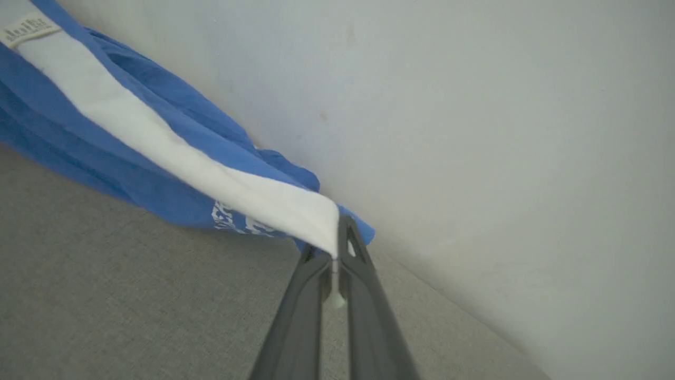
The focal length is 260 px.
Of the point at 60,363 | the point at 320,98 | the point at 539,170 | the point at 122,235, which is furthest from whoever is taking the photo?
the point at 320,98

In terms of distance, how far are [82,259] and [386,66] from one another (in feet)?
0.901

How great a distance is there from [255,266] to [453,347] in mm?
177

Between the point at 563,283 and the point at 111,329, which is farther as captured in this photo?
the point at 563,283

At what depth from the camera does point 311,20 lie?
0.246 m

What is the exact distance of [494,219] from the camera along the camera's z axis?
0.276m

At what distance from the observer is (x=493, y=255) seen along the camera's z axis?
0.305m

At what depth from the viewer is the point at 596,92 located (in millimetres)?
178

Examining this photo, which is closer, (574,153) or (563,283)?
(574,153)

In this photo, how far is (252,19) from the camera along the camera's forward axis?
10.74 inches

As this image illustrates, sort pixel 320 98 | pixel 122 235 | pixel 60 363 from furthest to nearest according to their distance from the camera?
pixel 320 98 → pixel 122 235 → pixel 60 363

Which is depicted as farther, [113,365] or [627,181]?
[627,181]

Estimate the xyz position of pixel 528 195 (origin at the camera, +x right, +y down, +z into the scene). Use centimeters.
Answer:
(17.9, -1.4, 24.4)

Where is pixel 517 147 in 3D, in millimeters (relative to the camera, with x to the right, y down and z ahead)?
(156, -54, 225)

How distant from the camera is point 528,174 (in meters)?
0.233

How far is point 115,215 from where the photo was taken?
0.185 metres

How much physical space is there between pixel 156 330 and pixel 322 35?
275mm

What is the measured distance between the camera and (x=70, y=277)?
15.1 cm

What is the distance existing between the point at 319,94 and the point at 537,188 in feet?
0.776

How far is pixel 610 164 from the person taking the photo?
0.199m

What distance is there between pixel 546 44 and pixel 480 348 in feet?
0.804

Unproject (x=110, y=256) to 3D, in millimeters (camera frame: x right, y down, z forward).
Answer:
(-150, 31, 166)

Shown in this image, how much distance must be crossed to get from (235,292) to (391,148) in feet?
0.681
